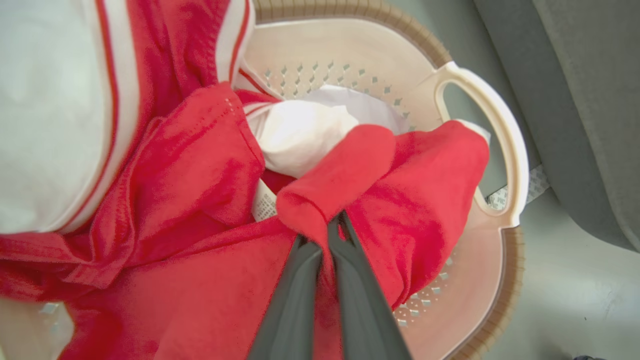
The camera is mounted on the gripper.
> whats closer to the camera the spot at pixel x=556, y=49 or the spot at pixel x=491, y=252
the spot at pixel x=491, y=252
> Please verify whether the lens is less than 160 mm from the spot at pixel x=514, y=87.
no
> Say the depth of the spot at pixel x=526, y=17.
249 mm
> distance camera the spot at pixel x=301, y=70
196 mm
